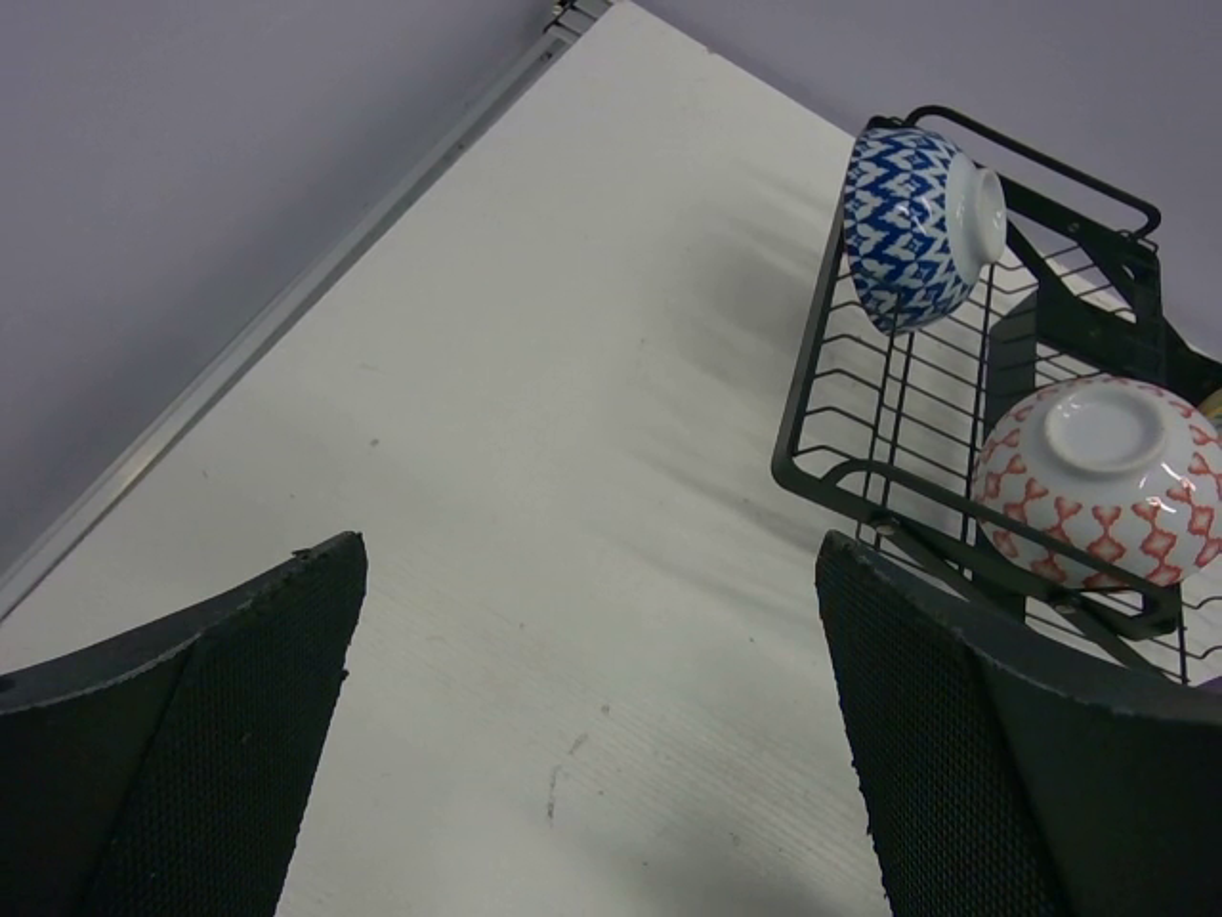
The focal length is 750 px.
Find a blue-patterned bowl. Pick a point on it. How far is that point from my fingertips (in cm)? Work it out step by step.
Where the fingertips would meet: at (581, 588), depth ≈ 14.8 cm
Blue-patterned bowl: at (923, 209), depth ≈ 36.6 cm
Ahead = object depth - fingertip depth = 36.6 - 14.8 = 21.8 cm
Right of the fingertips ≈ 15.7 cm
Down from the fingertips ≈ -15.1 cm
Distance = √(ahead² + right² + down²) = √(21.8² + 15.7² + (-15.1)²) = 30.8 cm
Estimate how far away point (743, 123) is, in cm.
60.9
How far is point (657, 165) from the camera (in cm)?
56.5
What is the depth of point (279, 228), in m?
0.46
